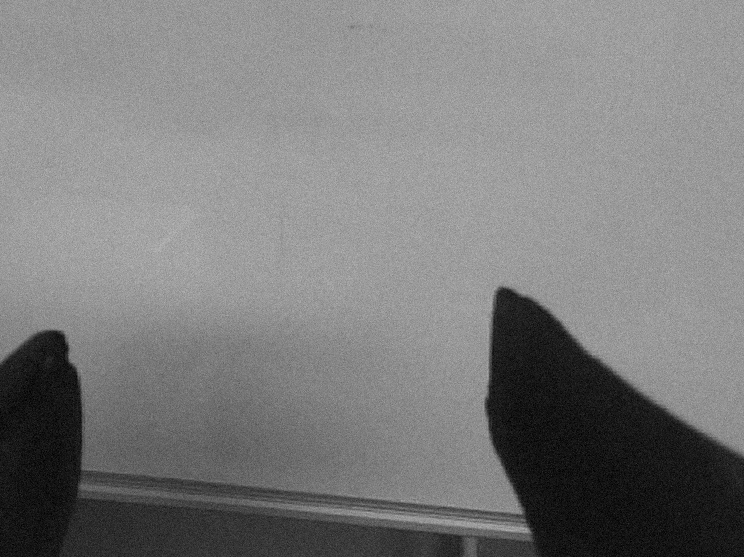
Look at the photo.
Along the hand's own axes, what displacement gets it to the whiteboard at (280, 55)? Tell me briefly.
That's 2 millimeters to the left, 16 millimeters up and 175 millimeters forward.
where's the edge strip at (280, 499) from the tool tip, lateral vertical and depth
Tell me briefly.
Approximately 2 millimeters to the left, 222 millimeters down and 207 millimeters forward.
